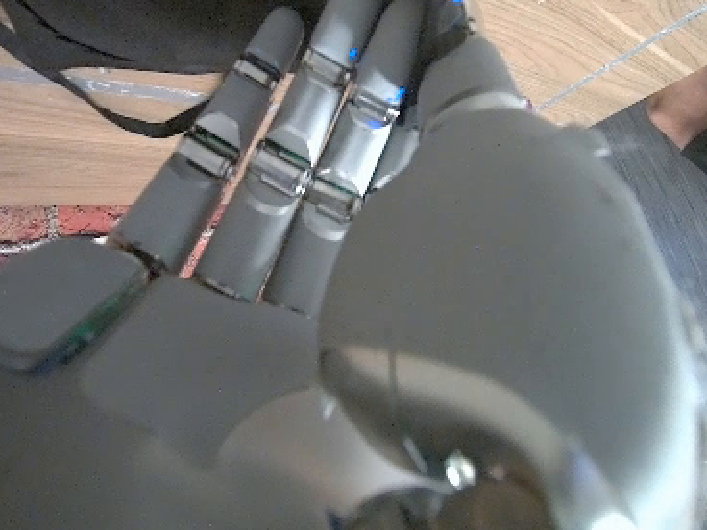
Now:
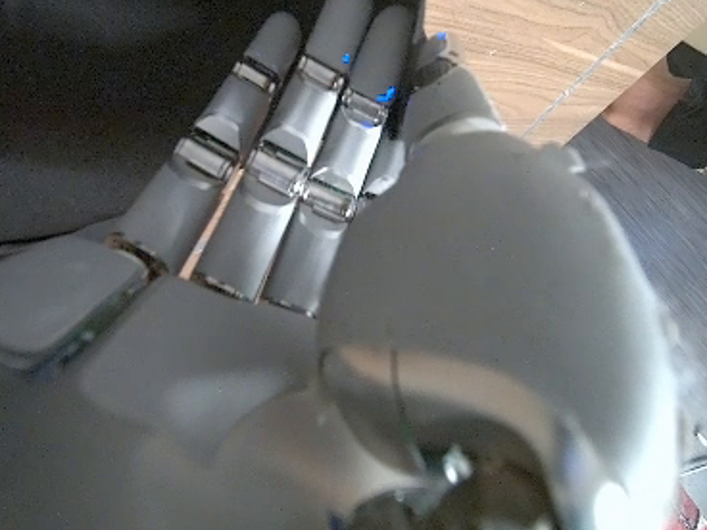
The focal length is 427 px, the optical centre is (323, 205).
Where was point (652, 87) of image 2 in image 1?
[705, 95]
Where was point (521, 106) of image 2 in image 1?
[559, 66]
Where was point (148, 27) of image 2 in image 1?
out of view
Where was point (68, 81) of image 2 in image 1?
out of view
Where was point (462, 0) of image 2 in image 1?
out of view
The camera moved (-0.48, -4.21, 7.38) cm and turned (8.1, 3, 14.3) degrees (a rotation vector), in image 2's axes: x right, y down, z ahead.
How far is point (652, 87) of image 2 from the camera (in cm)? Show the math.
In image 1: (705, 95)
Lens distortion: small, but non-square pixels can throw off triangulation
Depth by eye ≈ 102.3 cm
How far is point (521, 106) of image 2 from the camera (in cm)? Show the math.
In image 1: (559, 66)
Lens distortion: small, but non-square pixels can throw off triangulation
Depth by eye ≈ 51.9 cm
